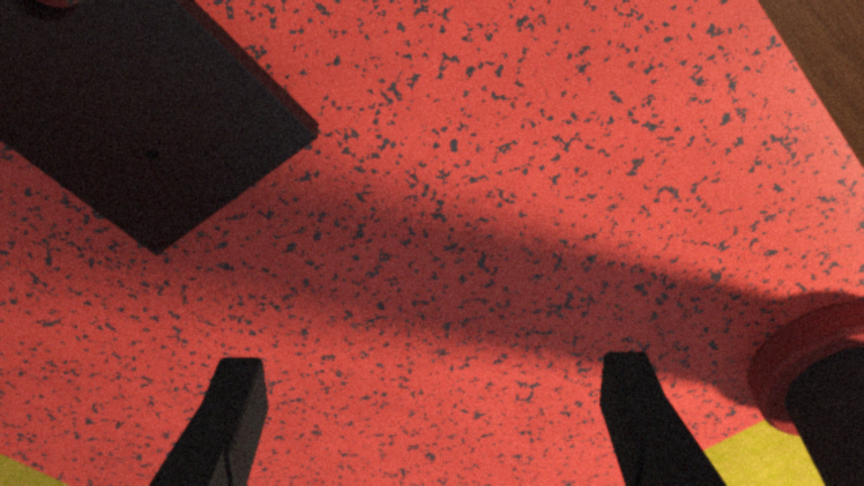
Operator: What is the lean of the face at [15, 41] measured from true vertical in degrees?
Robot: roughly 90°
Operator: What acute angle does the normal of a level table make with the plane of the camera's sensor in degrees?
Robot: roughly 51°
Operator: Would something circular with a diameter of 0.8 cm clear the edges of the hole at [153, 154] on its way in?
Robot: no
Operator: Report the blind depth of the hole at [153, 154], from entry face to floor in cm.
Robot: roughly 0.3 cm
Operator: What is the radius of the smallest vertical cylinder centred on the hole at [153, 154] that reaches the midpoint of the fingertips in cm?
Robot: roughly 10.6 cm
